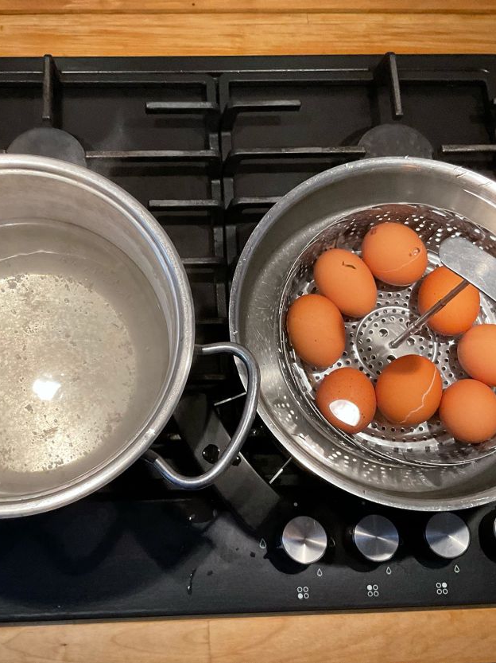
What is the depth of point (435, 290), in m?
0.65
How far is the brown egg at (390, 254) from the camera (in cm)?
64.8
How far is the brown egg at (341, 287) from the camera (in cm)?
64.3
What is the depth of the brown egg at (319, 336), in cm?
62.5
